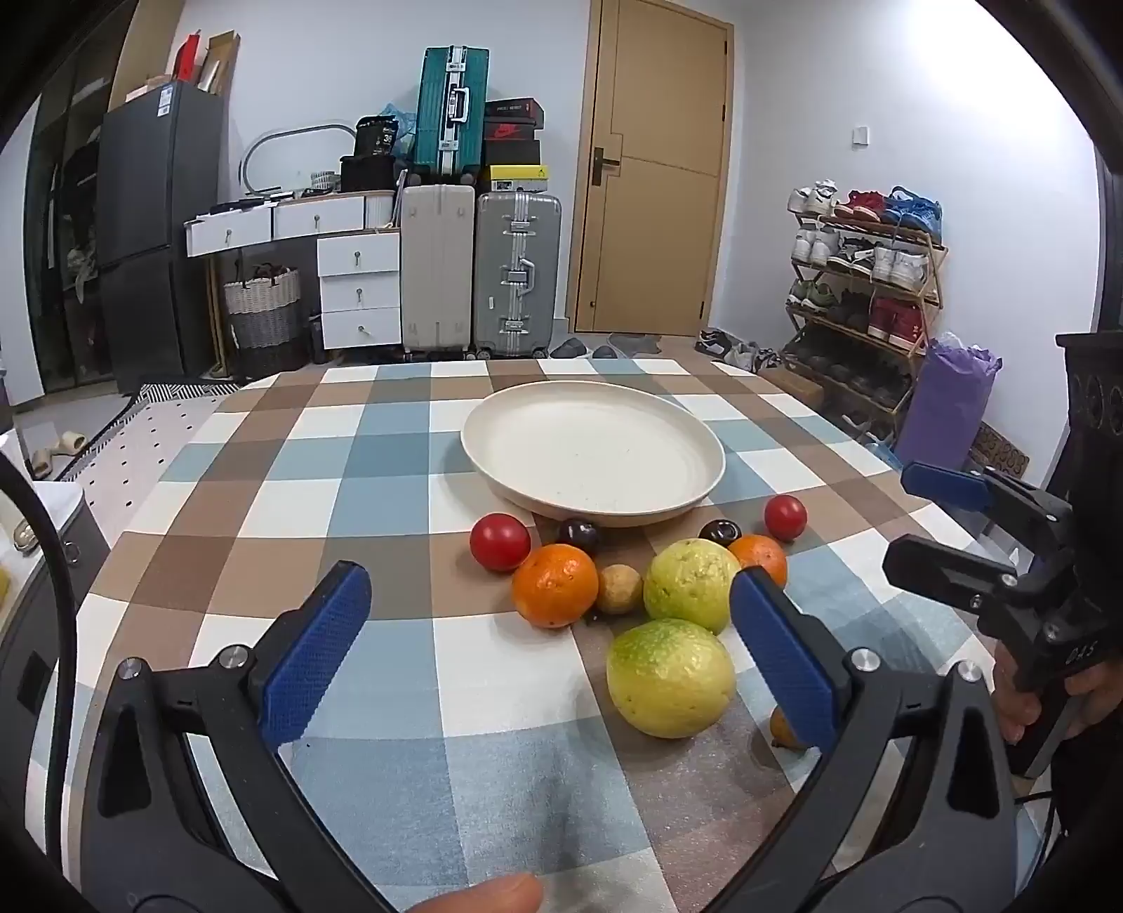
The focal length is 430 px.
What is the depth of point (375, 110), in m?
1.438
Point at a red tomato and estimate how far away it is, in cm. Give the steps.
Position in the image: (500, 540)
Opposite edges: (479, 562), (519, 522)
Apparent span = √((519 − 479)² + (562 − 522)²) = 57 px
Actual span ≈ 3.0 cm
Depth = focal length × actual span / apparent span = 430 × 3.0 / 57 = 22.6 cm
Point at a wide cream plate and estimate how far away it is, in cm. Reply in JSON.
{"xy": [610, 454], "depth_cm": 34.0}
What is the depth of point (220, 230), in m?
1.190
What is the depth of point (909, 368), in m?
1.125
